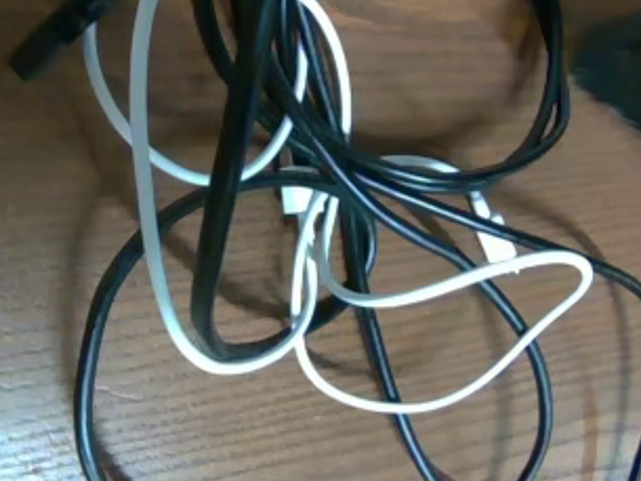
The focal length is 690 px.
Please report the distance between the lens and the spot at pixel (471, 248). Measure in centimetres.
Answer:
25.1 centimetres
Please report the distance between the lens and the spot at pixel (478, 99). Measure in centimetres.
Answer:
25.3 centimetres
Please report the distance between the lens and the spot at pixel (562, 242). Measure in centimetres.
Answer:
27.5 centimetres
